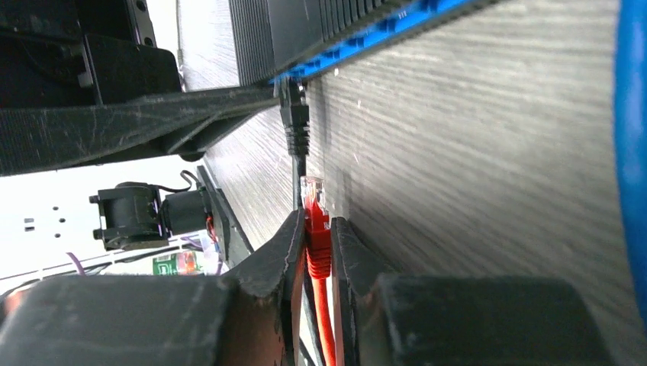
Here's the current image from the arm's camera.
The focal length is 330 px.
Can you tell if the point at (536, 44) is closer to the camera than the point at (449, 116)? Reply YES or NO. YES
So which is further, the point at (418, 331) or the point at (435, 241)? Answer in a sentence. The point at (435, 241) is the farther one.
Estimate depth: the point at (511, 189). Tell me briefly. Roughly 76 mm from the viewpoint.
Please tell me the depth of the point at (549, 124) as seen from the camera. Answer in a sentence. That's 66 mm.
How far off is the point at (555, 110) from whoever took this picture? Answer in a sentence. It's 65 mm away.
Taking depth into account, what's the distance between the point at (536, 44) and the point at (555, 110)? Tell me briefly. Close to 14 mm.
